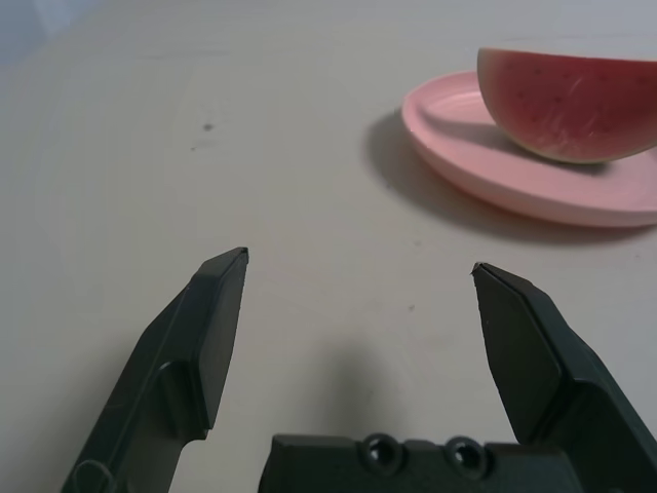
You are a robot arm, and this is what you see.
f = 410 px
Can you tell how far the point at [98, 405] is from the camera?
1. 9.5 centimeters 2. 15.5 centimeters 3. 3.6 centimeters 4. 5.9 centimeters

2.

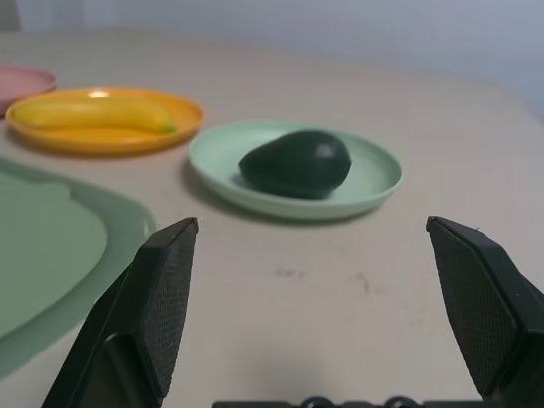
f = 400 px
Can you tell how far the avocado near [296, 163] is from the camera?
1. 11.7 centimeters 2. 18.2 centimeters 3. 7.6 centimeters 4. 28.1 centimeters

4.

